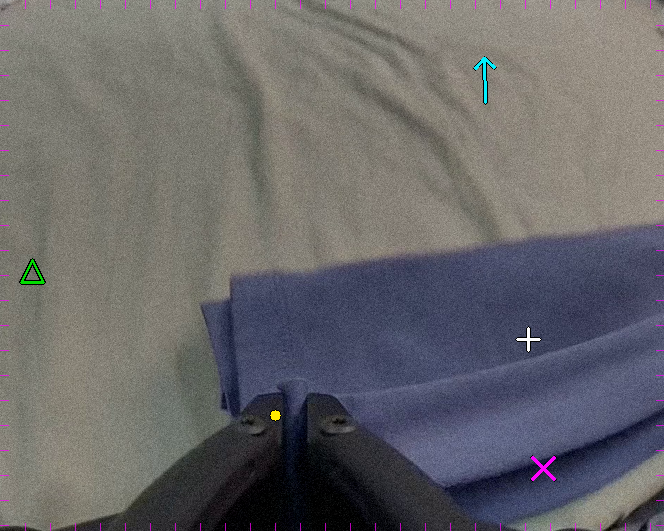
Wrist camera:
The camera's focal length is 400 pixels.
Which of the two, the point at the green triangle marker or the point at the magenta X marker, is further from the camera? The more distant is the point at the green triangle marker.
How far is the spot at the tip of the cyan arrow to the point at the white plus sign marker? Around 11.4 inches.
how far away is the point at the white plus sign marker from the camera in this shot About 6.4 inches.
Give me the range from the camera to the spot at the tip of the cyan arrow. Looks like 13.0 inches.
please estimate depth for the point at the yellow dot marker Close to 3.8 inches.
